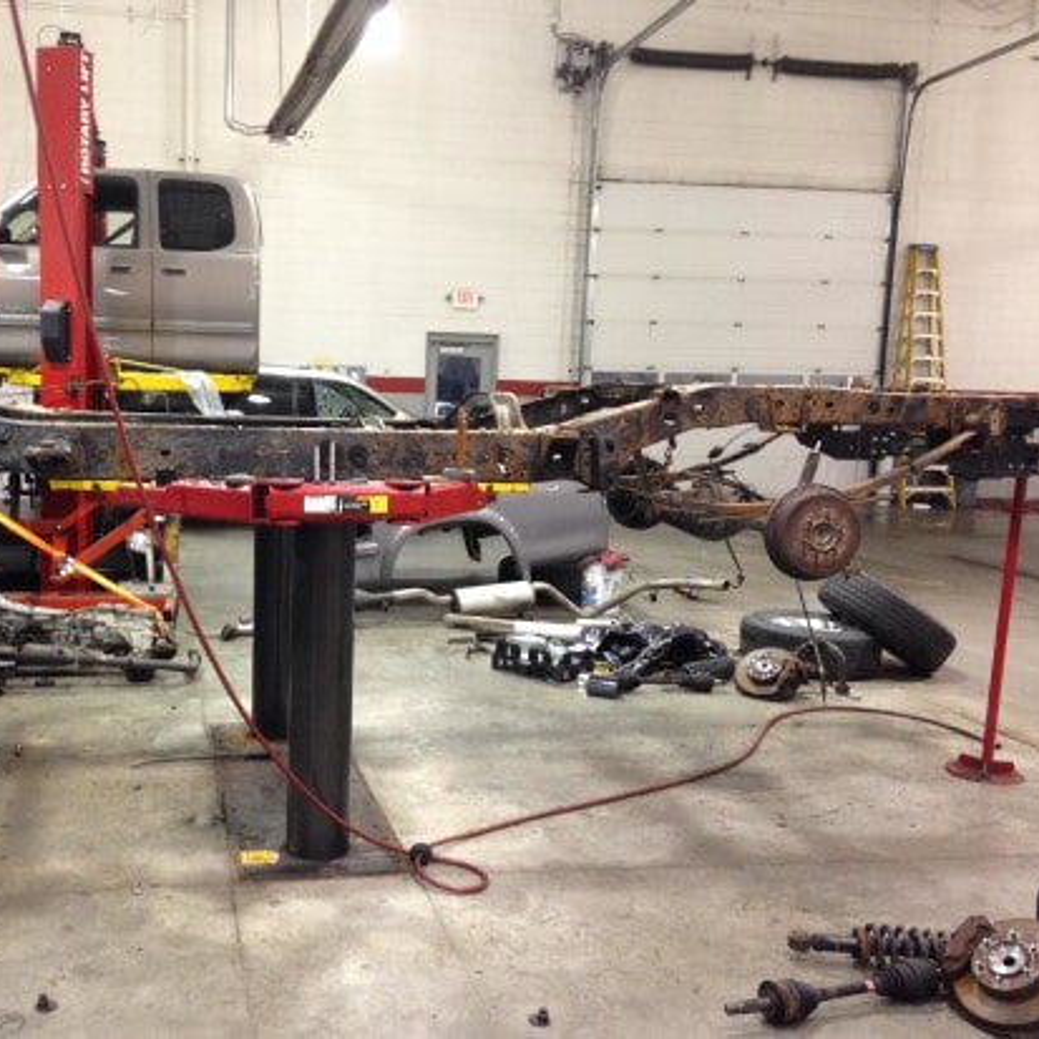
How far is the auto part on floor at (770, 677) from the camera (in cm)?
509.0
